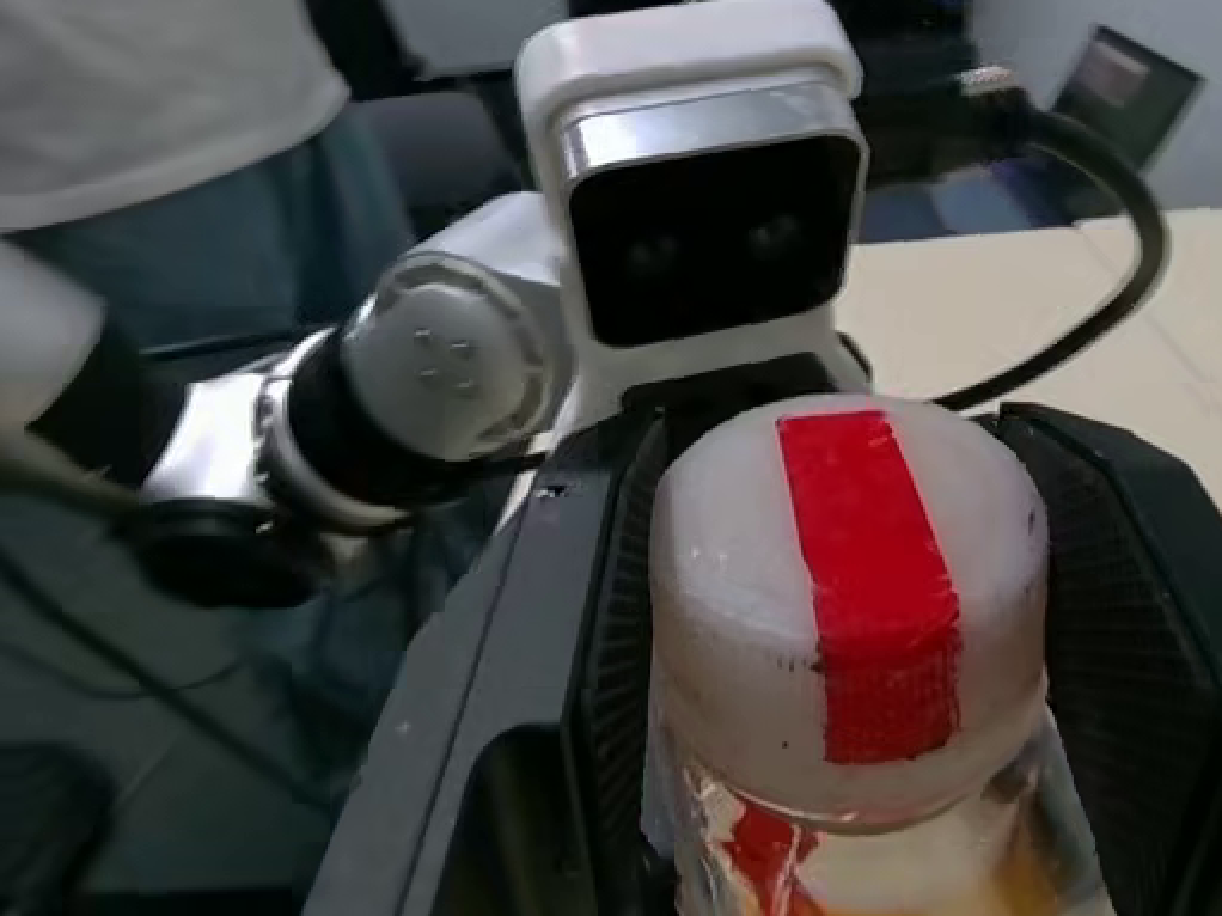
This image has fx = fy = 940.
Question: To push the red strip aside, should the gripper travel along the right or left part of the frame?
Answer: right

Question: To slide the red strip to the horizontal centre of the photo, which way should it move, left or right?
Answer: left

